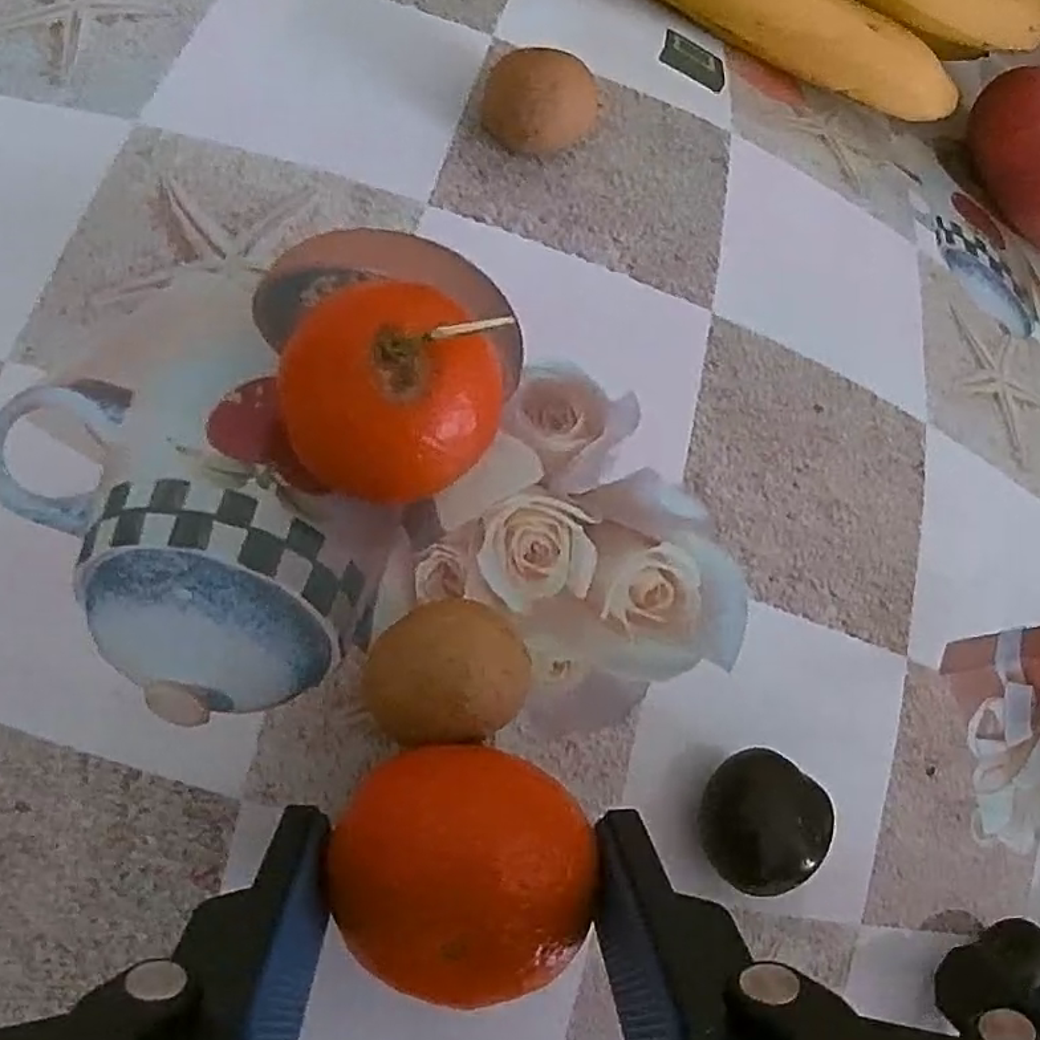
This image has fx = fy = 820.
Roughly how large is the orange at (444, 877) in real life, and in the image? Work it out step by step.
Actual size ≈ 3.7 cm
Opposite edges: (326, 877), (596, 877)
Apparent size = 596 - 326 = 270 px
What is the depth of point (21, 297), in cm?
13.2
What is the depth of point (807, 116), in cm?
19.6
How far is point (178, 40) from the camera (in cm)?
14.7
